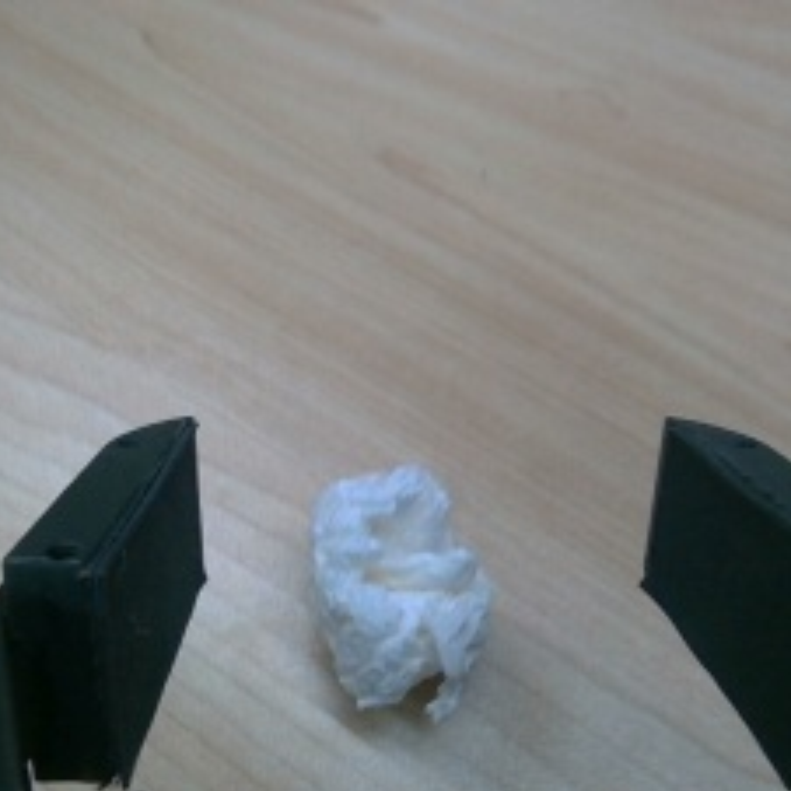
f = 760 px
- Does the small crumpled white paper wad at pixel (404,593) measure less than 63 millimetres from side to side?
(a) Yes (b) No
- a
